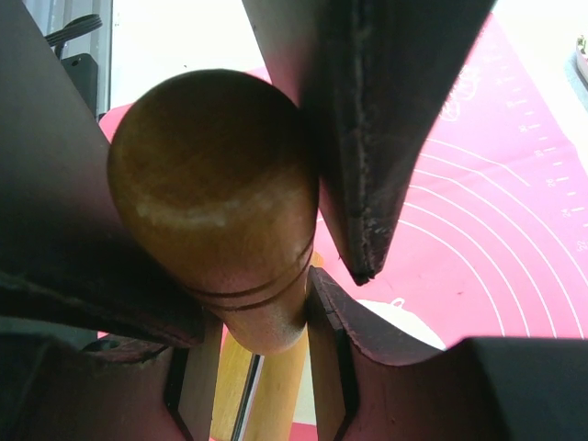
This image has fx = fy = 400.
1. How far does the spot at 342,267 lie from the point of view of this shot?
235 mm
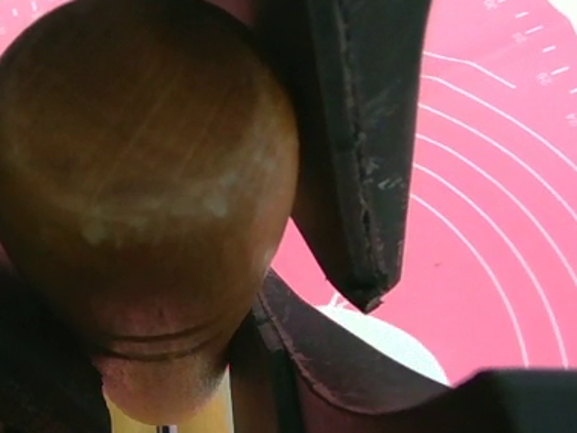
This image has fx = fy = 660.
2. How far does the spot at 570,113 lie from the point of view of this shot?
259 mm
